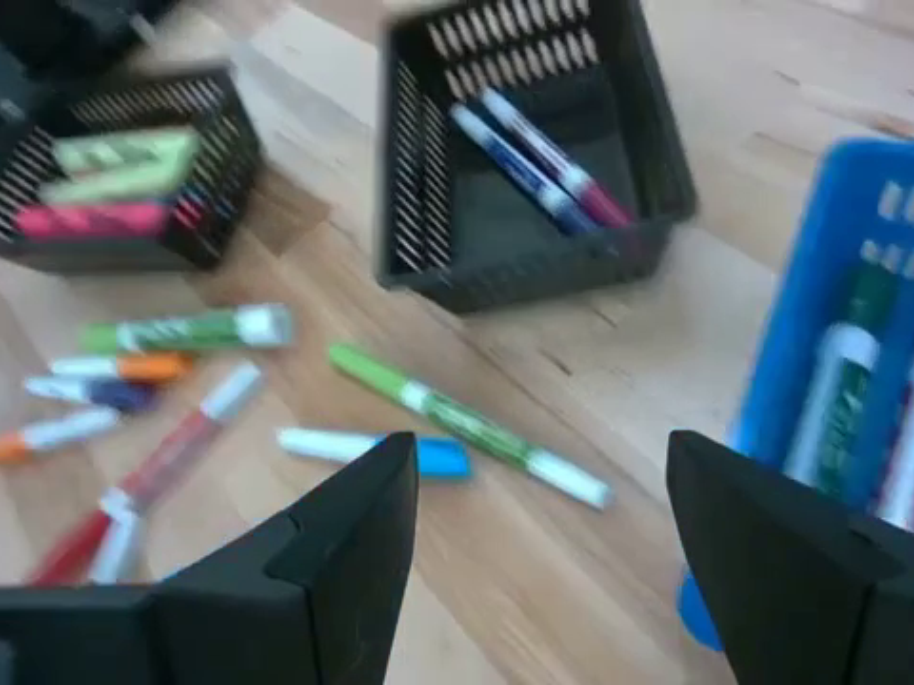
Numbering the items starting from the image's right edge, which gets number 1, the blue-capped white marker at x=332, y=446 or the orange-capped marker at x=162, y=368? the blue-capped white marker
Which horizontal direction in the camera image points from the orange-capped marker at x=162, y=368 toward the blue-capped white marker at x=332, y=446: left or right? right
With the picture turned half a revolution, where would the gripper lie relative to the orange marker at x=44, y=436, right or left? left
